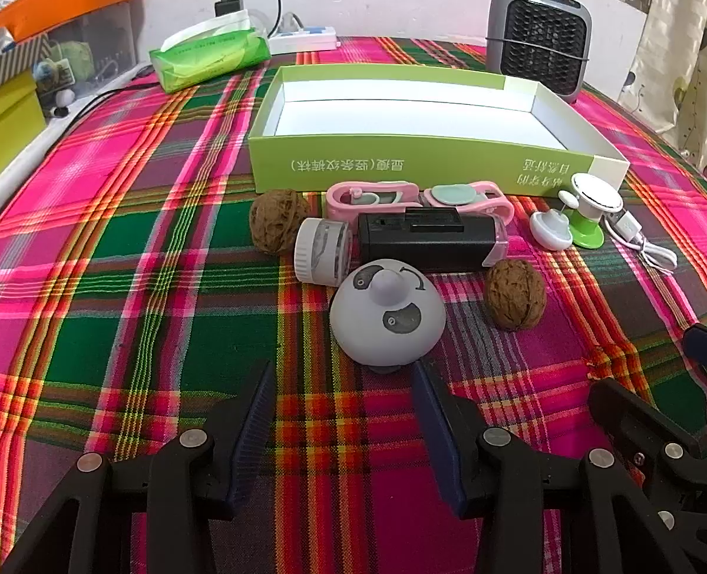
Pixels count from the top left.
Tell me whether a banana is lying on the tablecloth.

No, there is no banana on the tablecloth.

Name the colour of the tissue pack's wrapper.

Bright green

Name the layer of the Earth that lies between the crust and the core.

The mantle

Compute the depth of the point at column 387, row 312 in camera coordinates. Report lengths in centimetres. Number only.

12.1

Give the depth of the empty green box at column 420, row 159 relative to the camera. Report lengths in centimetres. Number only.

18.1

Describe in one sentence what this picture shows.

A robot gripper reaches over a plaid-covered table holding a panda-faced object, walnuts, an open box and other small items.

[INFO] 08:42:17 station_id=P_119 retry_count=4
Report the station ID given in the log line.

P_119

